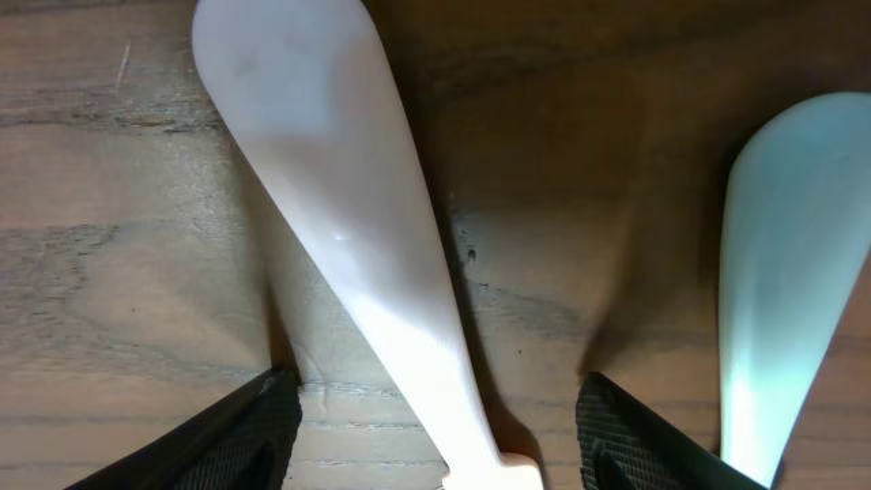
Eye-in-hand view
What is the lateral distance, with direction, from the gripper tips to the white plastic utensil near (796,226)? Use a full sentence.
The lateral offset of the white plastic utensil near (796,226) from the gripper fingertips is 2.2 inches right.

